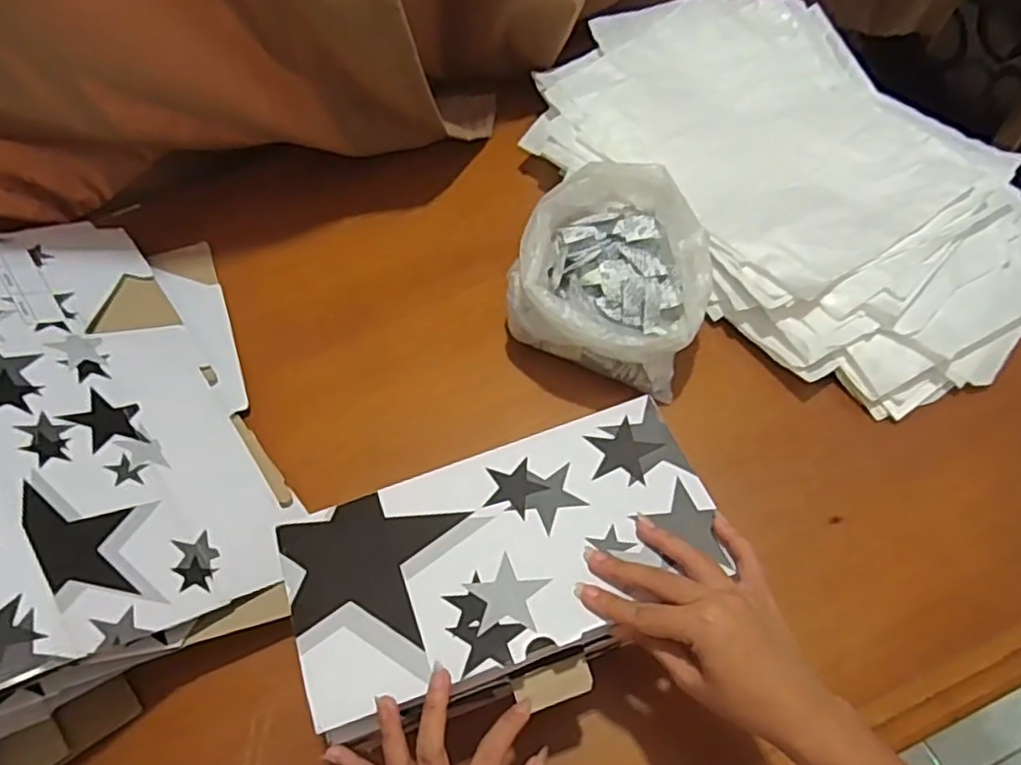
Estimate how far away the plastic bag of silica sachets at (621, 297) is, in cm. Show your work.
Opposite edges: (659, 166), (577, 364)
Physical size ≈ 18.4 cm
Size in the image = √((659 - 577)² + (364 - 166)²) = 214 px
Focal length ≈ 690 px
Distance from the camera = focal length × physical size / size in the image = 690 × 18.4 / 214 = 59.3 cm
